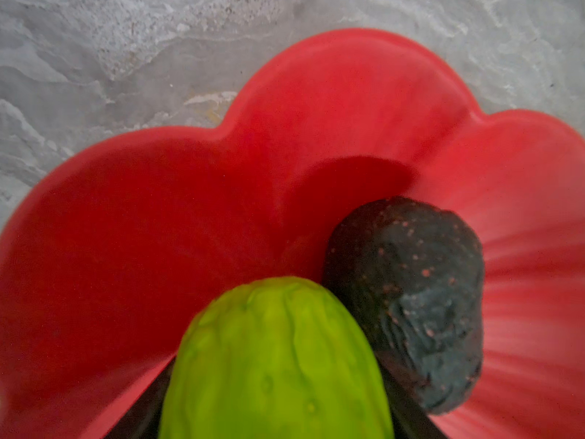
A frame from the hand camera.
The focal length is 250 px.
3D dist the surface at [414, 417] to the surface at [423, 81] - 9.0 centimeters
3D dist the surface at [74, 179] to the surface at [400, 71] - 9.6 centimeters
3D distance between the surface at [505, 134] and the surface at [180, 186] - 11.3 centimeters
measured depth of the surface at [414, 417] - 6.4 centimeters
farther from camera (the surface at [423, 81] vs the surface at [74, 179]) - The surface at [423, 81]
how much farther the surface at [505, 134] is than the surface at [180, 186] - 2.2 centimeters
